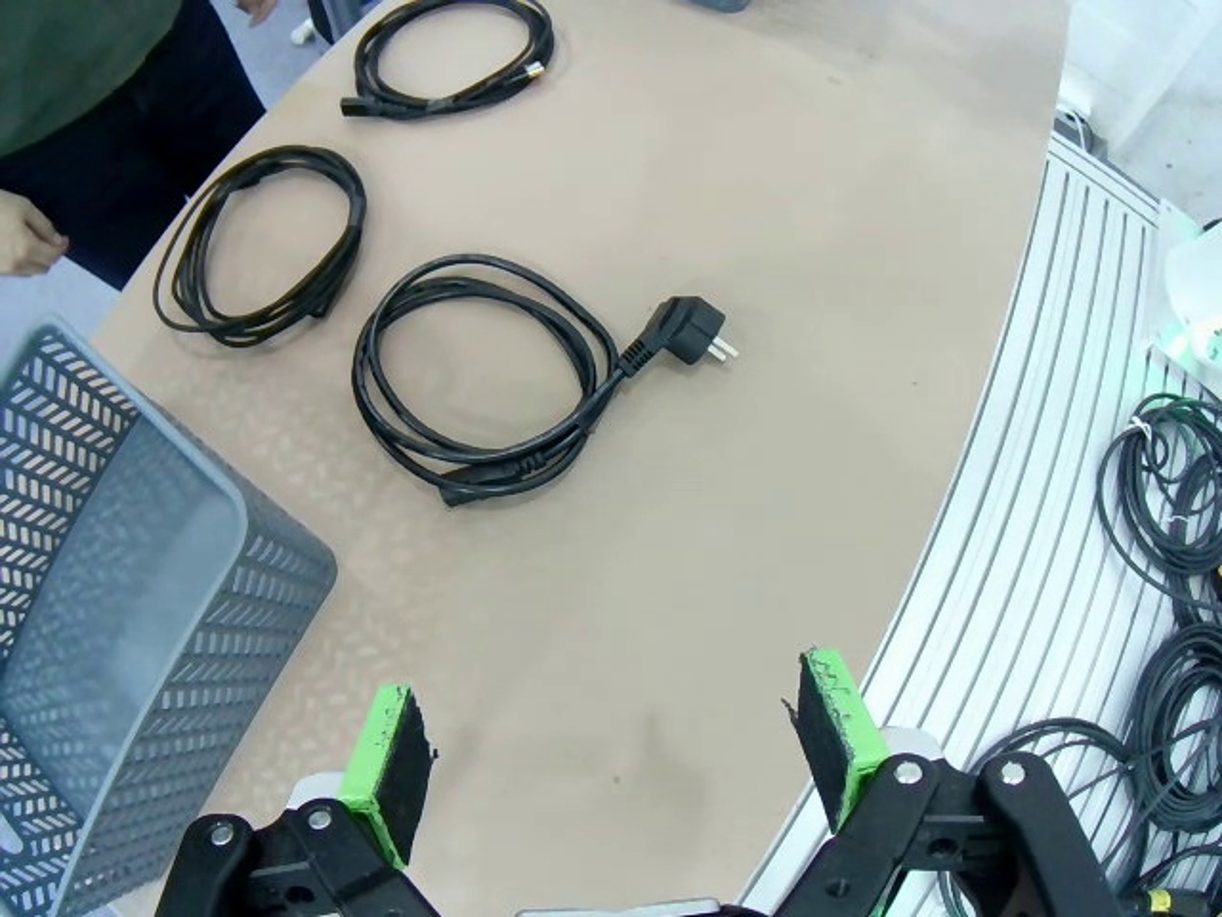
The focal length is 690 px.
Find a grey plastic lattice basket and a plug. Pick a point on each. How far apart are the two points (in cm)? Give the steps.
Grey plastic lattice basket: pixel (163, 591), depth ≈ 37.9 cm
Plug: pixel (684, 325), depth ≈ 38.9 cm
Gap in the image plane ≈ 37.0 cm
Depth gap = 38.9 - 37.9 = 1.0 cm
Total distance = √(gap in the image plane² + depth gap²) = √(37.0² + 1.0²) = 37.0 cm
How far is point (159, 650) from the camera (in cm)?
36.9
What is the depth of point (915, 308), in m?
0.426
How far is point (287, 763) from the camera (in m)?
0.356
